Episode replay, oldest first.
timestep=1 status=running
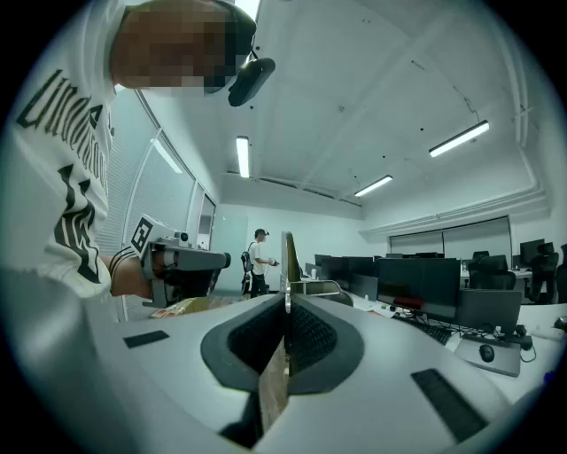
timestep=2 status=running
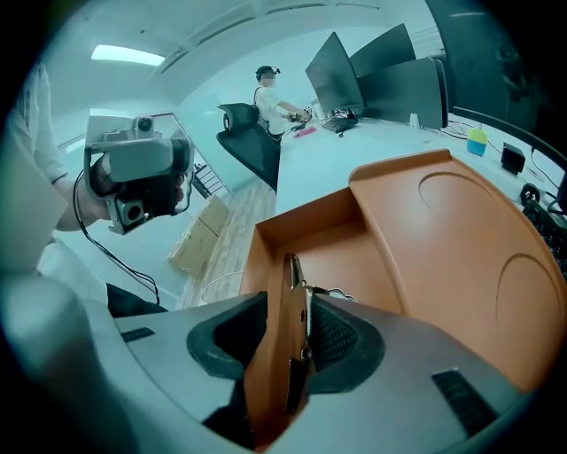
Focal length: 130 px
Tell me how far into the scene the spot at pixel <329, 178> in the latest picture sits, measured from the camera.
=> I'd estimate 1.1 feet.
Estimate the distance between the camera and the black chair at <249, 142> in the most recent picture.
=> Roughly 2.1 feet from the viewpoint.
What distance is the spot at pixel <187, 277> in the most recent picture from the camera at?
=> 5.2 feet.
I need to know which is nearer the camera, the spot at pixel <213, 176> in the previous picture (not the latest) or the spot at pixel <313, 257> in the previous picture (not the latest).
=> The closer one is the spot at pixel <213, 176> in the previous picture (not the latest).
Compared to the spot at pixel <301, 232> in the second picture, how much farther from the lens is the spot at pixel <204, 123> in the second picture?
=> It's 6.5 feet deeper.
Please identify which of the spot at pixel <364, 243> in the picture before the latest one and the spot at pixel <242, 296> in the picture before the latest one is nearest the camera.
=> The spot at pixel <242, 296> in the picture before the latest one is closer to the camera.
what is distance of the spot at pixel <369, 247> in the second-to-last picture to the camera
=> The depth is 14.8 feet.
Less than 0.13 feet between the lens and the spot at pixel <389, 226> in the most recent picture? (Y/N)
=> N
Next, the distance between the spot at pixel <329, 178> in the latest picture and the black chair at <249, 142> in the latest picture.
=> 1.8 feet or so.
